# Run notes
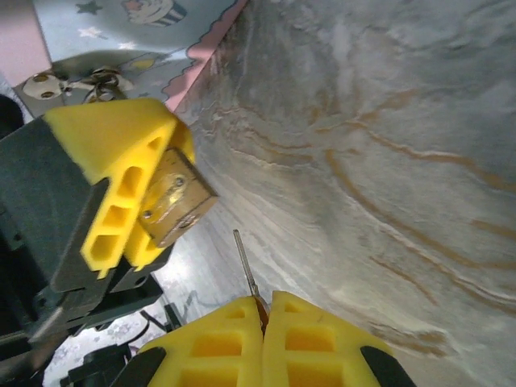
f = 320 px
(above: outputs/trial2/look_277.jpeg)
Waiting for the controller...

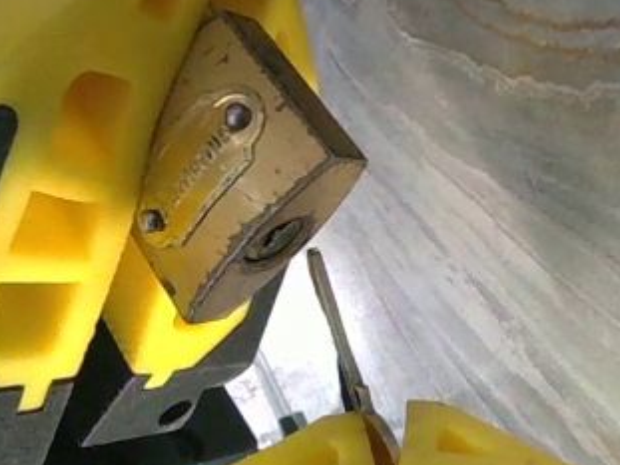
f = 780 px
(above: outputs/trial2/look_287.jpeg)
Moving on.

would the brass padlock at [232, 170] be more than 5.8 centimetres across Nope
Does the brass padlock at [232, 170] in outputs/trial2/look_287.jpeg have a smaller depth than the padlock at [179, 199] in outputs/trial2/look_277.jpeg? Yep
